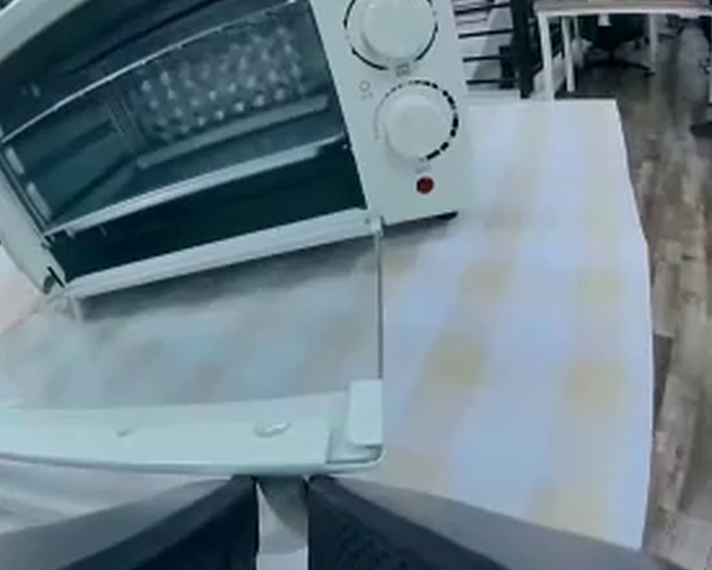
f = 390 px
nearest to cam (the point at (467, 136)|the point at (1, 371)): The point at (467, 136)
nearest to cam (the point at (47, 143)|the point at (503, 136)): The point at (47, 143)
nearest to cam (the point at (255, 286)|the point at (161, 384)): The point at (161, 384)
